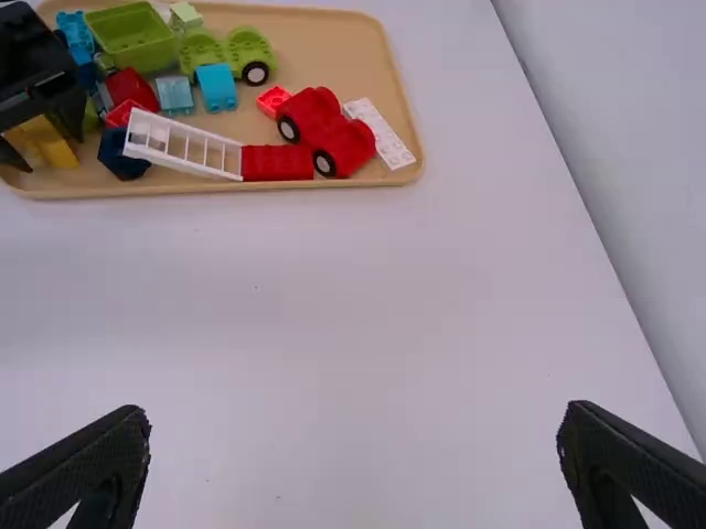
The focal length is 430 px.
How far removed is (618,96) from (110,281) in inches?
20.38

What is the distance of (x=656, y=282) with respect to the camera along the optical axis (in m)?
0.41

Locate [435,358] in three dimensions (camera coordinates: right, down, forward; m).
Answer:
(0.066, 0.073, 0.352)

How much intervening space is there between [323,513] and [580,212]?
385mm

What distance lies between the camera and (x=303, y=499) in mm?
289

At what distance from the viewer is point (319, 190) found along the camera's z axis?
0.41m

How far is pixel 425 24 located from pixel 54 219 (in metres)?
0.49

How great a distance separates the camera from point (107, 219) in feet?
1.18

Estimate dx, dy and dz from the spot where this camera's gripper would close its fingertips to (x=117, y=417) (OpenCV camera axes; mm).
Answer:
(-47, -6, -11)

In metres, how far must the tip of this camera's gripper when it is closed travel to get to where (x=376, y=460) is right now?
0.24

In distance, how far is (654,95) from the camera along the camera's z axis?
40.9 cm

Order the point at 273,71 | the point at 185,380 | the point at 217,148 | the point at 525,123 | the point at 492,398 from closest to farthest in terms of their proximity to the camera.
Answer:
the point at 185,380, the point at 492,398, the point at 217,148, the point at 273,71, the point at 525,123

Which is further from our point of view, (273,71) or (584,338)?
(273,71)

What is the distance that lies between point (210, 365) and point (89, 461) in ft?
0.84

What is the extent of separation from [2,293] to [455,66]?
522 mm

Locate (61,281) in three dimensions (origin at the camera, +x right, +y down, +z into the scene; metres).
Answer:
(-0.226, 0.009, 0.330)

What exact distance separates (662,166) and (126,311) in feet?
1.60

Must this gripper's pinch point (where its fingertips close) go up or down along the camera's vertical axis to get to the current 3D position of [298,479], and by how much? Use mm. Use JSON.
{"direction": "down", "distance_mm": 109}

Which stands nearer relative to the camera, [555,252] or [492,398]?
[492,398]

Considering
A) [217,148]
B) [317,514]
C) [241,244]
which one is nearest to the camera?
[317,514]

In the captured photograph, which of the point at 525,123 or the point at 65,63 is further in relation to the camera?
the point at 525,123

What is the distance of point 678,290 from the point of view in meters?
0.39

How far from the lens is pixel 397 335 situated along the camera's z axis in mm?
356

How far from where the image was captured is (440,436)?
0.32 m

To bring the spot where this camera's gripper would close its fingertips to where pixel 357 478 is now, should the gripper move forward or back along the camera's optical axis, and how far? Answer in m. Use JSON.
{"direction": "forward", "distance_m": 0.206}

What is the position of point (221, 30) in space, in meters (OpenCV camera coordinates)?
(-0.152, -0.273, 0.489)

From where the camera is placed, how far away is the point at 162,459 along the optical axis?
0.29 meters
